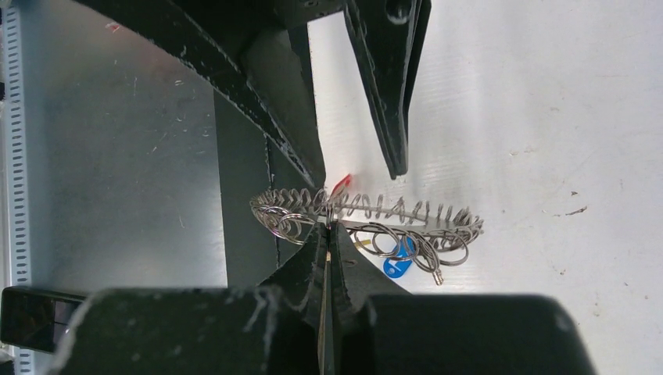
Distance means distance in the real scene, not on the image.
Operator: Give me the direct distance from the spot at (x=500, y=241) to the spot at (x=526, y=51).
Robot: 17.9cm.
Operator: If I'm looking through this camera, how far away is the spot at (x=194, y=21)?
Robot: 10.2cm.
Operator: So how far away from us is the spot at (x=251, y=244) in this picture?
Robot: 38.3cm.
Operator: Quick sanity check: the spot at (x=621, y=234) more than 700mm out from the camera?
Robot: No.
